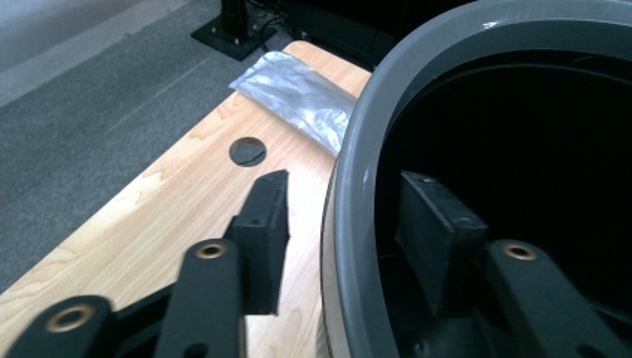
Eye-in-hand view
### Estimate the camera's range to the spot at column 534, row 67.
About 16.9 centimetres.

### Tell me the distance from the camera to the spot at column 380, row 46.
Maybe 134.3 centimetres.

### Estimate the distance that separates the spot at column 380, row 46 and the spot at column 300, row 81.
101.0 centimetres or so.

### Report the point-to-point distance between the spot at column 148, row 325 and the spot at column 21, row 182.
Around 136.6 centimetres.

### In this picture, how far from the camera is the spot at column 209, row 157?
Its depth is about 42.1 centimetres.

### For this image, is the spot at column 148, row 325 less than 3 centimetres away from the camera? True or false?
False

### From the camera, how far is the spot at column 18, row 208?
Roughly 101.4 centimetres from the viewpoint.

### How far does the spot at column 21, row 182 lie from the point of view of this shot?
I'd say 105.9 centimetres.

